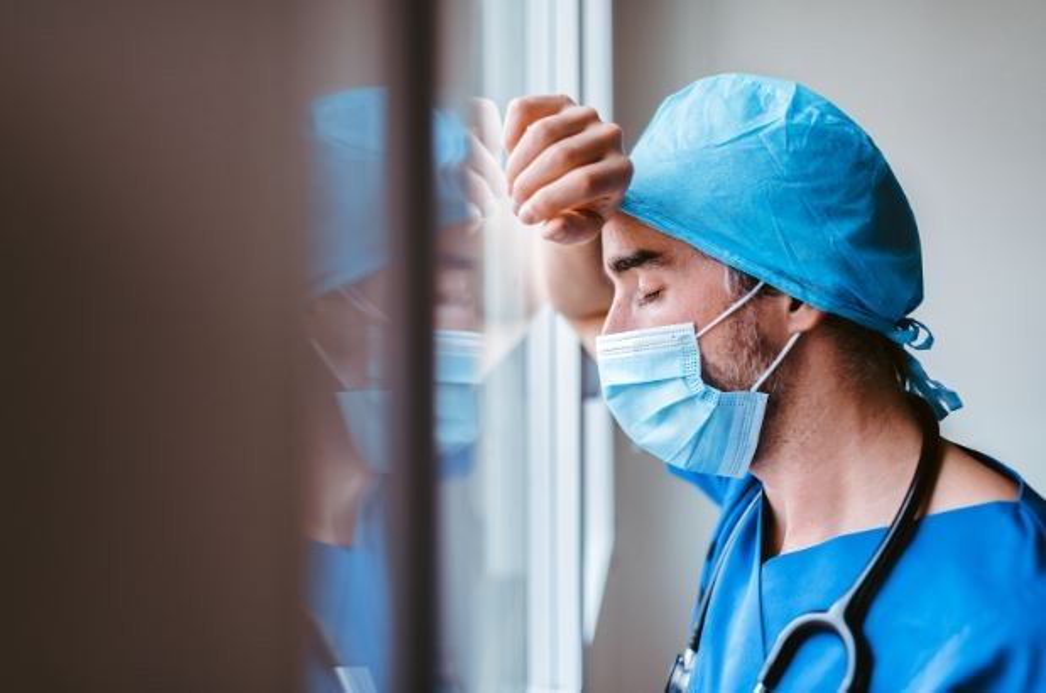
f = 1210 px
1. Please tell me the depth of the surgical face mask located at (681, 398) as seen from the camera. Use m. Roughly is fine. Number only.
0.87
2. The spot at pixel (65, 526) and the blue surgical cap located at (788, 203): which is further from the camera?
blue surgical cap located at (788, 203)
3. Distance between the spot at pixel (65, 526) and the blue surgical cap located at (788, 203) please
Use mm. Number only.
568
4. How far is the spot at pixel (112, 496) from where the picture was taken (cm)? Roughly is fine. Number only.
39
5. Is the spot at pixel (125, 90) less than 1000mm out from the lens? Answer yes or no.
yes
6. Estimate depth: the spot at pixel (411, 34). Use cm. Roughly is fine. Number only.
48
